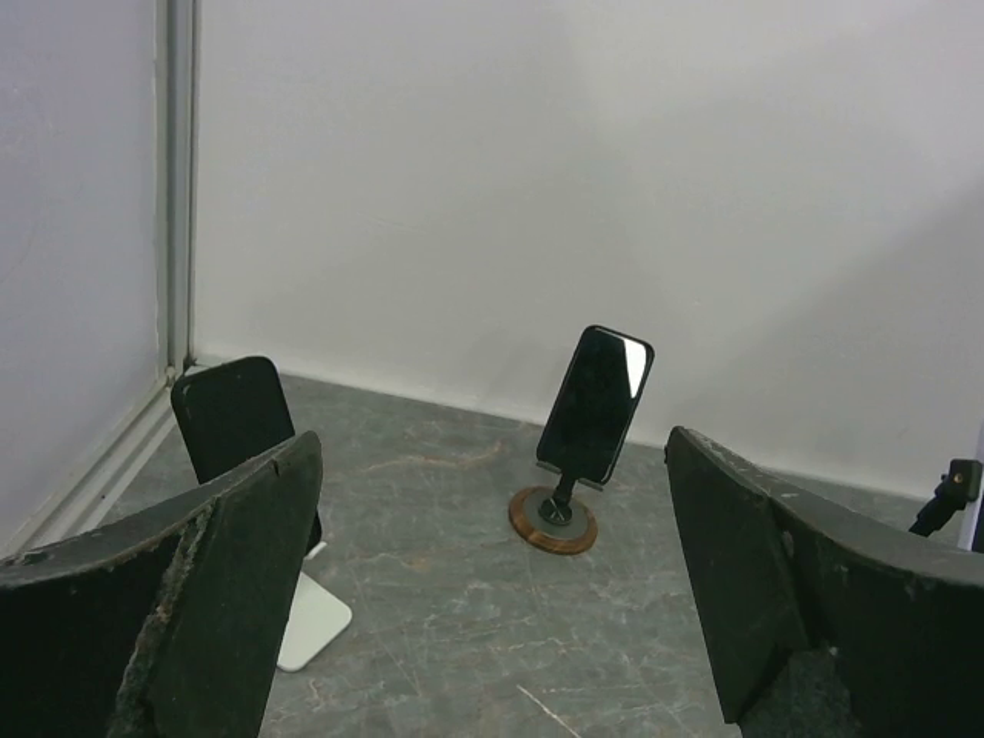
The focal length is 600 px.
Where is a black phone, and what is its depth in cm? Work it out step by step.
Pixel: (595, 403)
Endpoints: (568, 476), (623, 334)
Size in the image = sqrt((623 - 568)^2 + (476 - 334)^2) = 152 px
True size: about 14.9 cm
Depth = focal length * true size / size in the image = 600 * 14.9 / 152 = 58.8 cm
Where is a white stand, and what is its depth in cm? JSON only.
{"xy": [319, 615], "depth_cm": 45.0}
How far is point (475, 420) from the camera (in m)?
0.75
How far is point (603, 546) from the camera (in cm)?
60.8
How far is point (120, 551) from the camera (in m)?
0.08
